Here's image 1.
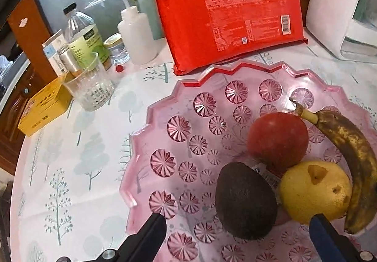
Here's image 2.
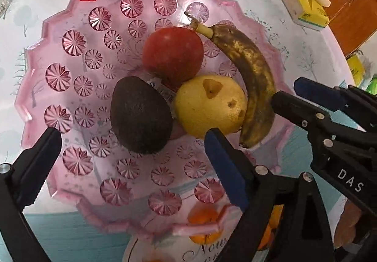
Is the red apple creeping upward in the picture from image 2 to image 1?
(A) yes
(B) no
(B) no
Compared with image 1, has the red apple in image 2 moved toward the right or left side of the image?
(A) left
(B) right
(A) left
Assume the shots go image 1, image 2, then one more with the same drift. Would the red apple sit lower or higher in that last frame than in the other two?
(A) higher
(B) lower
(A) higher
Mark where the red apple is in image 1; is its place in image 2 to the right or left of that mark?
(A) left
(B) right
(A) left
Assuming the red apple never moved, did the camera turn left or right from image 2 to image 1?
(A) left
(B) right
(A) left
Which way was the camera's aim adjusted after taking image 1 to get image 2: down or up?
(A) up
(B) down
(B) down
